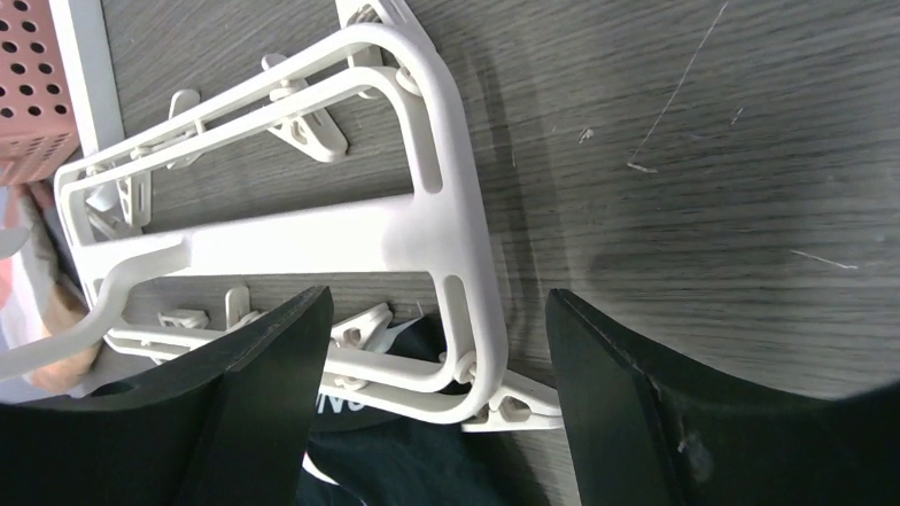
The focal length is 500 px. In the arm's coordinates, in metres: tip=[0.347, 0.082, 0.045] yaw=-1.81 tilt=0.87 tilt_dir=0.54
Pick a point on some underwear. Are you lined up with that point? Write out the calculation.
Underwear: at (425, 466)
Going straight down, the gripper lands at: (450, 289)
Error right in the picture ≈ -0.028 m
Error up in the picture ≈ -0.096 m
Picture right, in the arm's axes = (cos(yaw), sin(yaw)) = (cos(-1.81), sin(-1.81)) = (-0.237, -0.972)
Picture up, in the arm's axes = (-sin(yaw), cos(yaw)) = (0.972, -0.237)
Move = error right × picture right + error up × picture up = -0.028 × (-0.237, -0.972) + (-0.096) × (0.972, -0.237) = (-0.087, 0.050) m
Target = tip + move = (0.347, 0.082) + (-0.087, 0.050) = (0.260, 0.132) m
Distance to move = √((-0.087)² + 0.050²) = 0.100 m
Lined up (within 0.02 m)? 0.100 ≥ 0.02, so no
